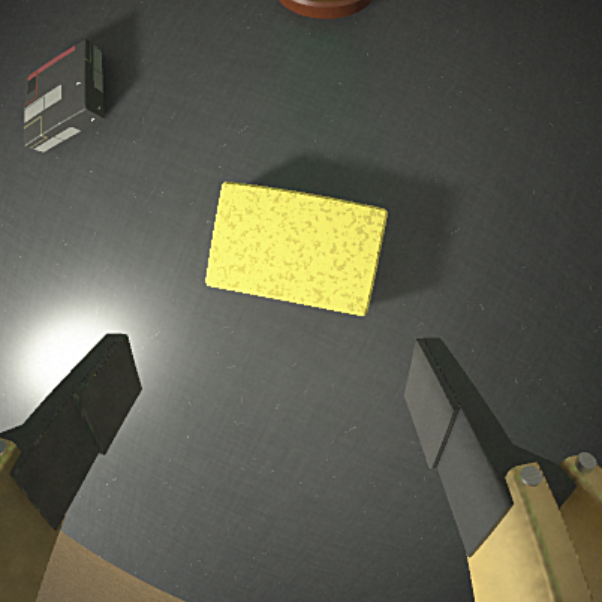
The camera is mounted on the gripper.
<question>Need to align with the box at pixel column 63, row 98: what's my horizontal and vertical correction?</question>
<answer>left 20.0 cm, then up 13.7 cm</answer>
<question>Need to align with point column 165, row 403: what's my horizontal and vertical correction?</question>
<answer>left 11.0 cm, then down 13.7 cm</answer>
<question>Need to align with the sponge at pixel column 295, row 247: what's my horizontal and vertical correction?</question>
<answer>right 0.6 cm, then up 0.1 cm</answer>
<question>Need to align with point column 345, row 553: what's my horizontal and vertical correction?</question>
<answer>right 5.9 cm, then down 30.1 cm</answer>
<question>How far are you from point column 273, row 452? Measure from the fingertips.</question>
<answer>21.1 cm</answer>
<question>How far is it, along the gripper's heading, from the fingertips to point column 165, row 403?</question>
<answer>13.4 cm</answer>
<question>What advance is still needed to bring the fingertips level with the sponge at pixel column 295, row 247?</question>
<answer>13.3 cm</answer>
